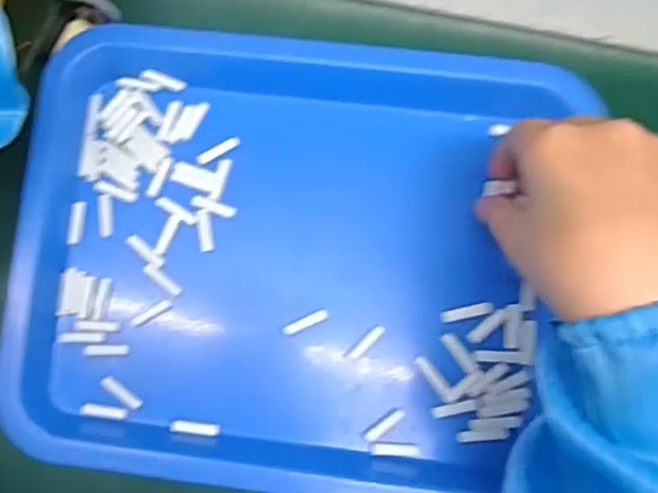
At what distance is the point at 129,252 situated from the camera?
13.64 inches

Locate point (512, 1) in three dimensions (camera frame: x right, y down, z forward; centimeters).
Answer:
(10.0, -13.8, 42.1)

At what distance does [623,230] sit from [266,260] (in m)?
0.17

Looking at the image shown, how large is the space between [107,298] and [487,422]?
203 mm

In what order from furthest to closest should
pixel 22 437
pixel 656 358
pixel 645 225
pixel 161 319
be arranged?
1. pixel 161 319
2. pixel 22 437
3. pixel 645 225
4. pixel 656 358

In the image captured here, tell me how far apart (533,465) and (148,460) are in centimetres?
17.7

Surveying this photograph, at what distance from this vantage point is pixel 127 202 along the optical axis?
351mm

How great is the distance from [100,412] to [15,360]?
0.169 feet

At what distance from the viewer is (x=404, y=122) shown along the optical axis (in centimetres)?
37.9

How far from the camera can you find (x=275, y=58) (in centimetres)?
37.1

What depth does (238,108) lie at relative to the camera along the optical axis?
367 mm

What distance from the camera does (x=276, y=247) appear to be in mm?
364

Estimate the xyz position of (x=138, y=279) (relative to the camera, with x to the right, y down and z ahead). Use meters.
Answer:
(-0.100, 0.018, 0.345)

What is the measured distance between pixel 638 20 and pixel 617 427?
10.03 inches

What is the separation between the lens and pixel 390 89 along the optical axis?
37.6 centimetres

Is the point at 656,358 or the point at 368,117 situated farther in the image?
the point at 368,117

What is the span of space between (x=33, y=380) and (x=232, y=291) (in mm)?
112

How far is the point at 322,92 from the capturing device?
371 millimetres

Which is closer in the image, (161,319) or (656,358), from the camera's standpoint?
(656,358)

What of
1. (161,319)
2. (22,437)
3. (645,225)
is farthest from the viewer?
(161,319)

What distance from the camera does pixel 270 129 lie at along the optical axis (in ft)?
1.20

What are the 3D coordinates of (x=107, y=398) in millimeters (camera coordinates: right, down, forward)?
(-113, 79, 333)

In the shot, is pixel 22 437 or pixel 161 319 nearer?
pixel 22 437
